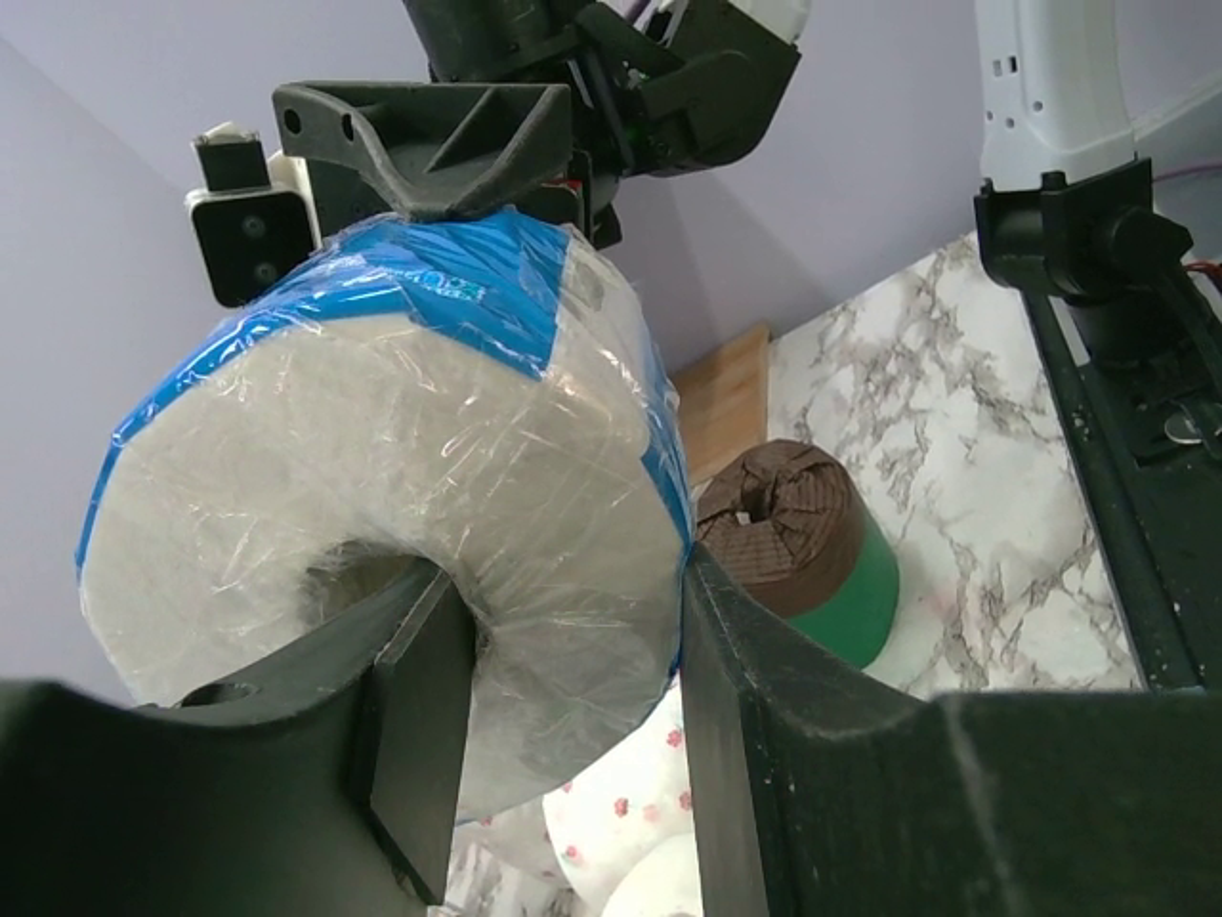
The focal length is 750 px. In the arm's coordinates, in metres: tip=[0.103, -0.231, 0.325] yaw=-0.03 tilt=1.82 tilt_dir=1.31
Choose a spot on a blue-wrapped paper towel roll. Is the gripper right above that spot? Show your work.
Blue-wrapped paper towel roll: pixel (447, 392)
Going straight down, the gripper lands at: (584, 561)
Gap right in the image ~ 0.017 m (measured parallel to the ground, though from here the point appears left of the landing spot)
Gap up in the image ~ -0.017 m (measured parallel to the ground, though from here the point appears above the landing spot)
Image right, in the arm's axes = (cos(yaw), sin(yaw)) = (cos(-0.03), sin(-0.03)) = (1.000, -0.030)
Image up, in the arm's axes = (-sin(yaw), cos(yaw)) = (0.030, 1.000)
Move = gap right * image right + gap up * image up = 0.017 * (1.000, -0.030) + (-0.017) * (0.030, 1.000) = (0.016, -0.018) m
New position = tip + move = (0.103, -0.231) + (0.016, -0.018) = (0.119, -0.249) m
Distance to move = sqrt(0.016**2 + (-0.018)**2) = 0.024 m
Lined up (within 0.02 m)? 0.024 >= 0.02, so no
